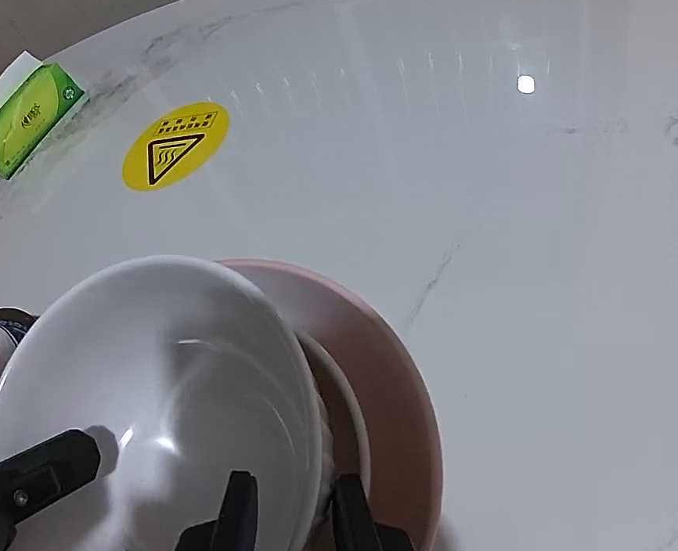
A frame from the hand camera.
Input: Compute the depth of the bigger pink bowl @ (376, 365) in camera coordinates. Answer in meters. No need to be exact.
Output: 0.14 metres.
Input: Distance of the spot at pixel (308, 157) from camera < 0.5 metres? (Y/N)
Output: Y.
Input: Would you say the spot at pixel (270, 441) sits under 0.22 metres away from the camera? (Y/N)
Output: Y.
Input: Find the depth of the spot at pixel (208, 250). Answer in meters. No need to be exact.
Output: 0.29 metres.
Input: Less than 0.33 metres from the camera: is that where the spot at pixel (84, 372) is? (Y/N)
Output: Y.
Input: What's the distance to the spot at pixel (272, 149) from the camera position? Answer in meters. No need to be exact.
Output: 0.33 metres.
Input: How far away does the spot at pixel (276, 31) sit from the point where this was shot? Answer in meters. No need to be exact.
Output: 0.42 metres.
